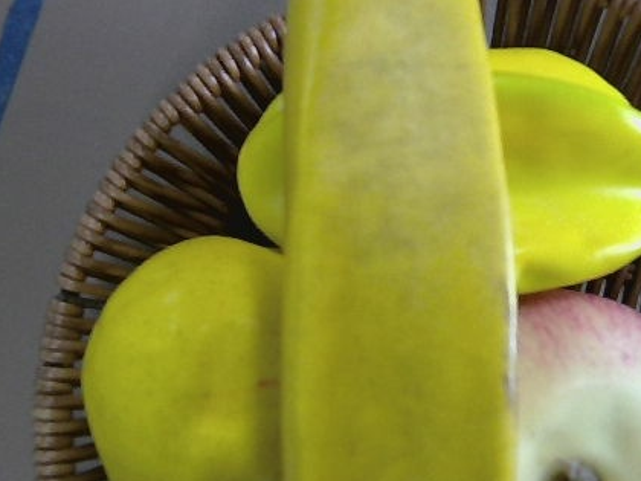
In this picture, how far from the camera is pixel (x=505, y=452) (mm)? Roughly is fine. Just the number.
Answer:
107
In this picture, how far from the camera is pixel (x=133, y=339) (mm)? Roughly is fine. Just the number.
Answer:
143
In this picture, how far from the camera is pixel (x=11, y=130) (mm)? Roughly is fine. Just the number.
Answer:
228
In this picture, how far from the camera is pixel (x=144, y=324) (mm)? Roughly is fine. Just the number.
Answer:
144
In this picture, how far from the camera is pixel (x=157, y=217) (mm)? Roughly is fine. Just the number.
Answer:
191
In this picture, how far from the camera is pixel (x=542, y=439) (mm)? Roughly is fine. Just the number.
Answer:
142
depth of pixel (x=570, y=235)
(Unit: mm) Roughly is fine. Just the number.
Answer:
155
